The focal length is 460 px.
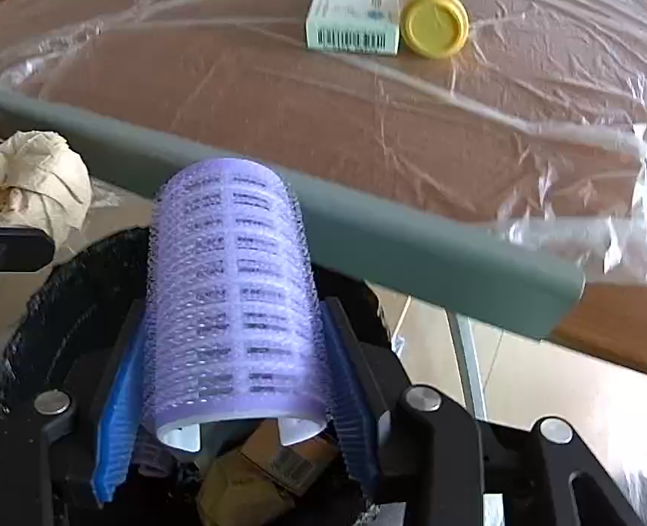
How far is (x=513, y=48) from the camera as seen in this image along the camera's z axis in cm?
23.4

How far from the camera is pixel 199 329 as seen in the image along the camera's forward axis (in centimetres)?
9.3

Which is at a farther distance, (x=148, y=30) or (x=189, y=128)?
(x=148, y=30)

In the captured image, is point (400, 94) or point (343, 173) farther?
point (400, 94)

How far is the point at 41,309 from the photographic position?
26.1cm

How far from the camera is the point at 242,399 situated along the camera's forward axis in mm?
85

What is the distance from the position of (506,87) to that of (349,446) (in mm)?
199

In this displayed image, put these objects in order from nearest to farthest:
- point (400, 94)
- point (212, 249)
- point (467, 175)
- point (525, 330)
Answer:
point (212, 249), point (525, 330), point (467, 175), point (400, 94)

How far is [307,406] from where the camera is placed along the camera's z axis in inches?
3.56

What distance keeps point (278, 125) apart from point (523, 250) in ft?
0.40

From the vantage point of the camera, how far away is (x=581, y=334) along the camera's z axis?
0.15 m

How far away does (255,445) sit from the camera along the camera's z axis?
0.32 metres

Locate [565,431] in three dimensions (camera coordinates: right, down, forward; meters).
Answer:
(0.047, 0.033, 0.075)

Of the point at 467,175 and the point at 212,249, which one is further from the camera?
the point at 467,175

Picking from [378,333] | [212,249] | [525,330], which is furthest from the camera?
[378,333]

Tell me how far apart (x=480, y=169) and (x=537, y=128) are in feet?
0.14

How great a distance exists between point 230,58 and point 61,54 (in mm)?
124

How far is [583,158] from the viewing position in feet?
0.61

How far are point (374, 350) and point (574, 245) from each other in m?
0.10

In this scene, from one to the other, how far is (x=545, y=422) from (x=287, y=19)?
0.26 m

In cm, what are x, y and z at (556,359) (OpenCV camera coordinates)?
(55.0, 23.5, 96.6)

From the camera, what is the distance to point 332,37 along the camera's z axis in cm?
22.5

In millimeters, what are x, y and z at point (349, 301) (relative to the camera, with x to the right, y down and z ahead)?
(15, 22, 268)
